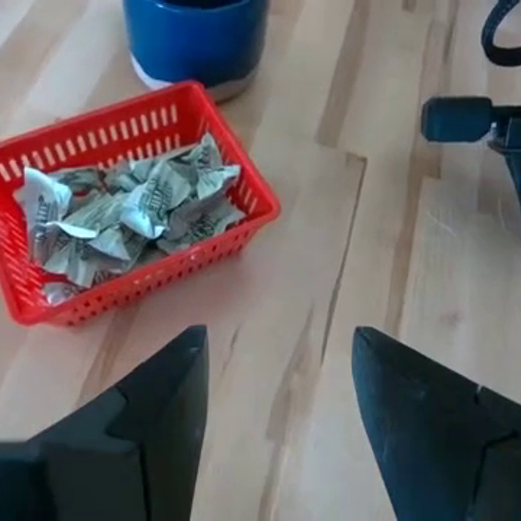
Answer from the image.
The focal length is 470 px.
Question: Can you see if the red basket located at [141, 128] is left of the fingertips?
Answer: Yes

Question: how far forward along the gripper's axis is the dark blue mug located at [196, 36] relative to the finger tips
Report lengths in mm. Reply in plain English.
Answer: Approx. 245 mm.

Question: Tell me the sideways distance I'd have to cover to line up with the dark blue mug located at [196, 36]. Report lengths in mm. Reply in plain English.
Answer: That's 40 mm to the left.

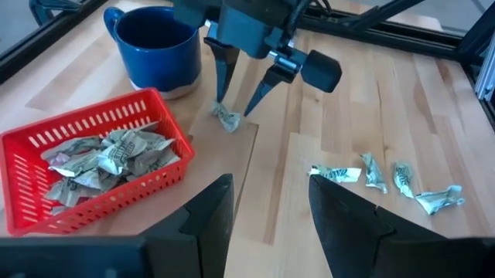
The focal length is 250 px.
Question: Can you see if the dark blue mug located at [157, 42] is left of the fingertips?
Answer: Yes

Question: how far forward along the gripper's axis is the dark blue mug located at [157, 42] relative to the finger tips
Report lengths in mm. Reply in plain English.
Answer: Approx. 302 mm.

Question: Tell me the sideways distance I'd have to cover to line up with the red basket located at [136, 109]. Report lengths in mm. Reply in plain English.
Answer: That's 145 mm to the left.

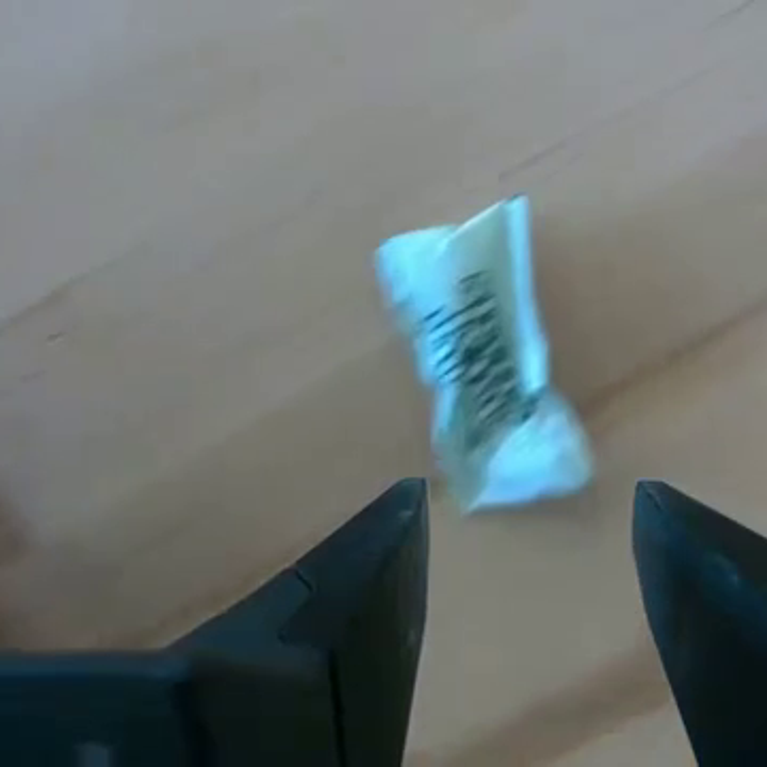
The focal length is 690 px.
Question: how far forward along the gripper's axis is the white sachet located at [510, 439] relative to the finger tips
Report lengths in mm. Reply in plain English.
Answer: Approx. 30 mm.

Question: Tell me the sideways distance I'd have to cover to line up with the white sachet located at [510, 439]. Report lengths in mm. Reply in plain English.
Answer: That's 2 mm to the left.

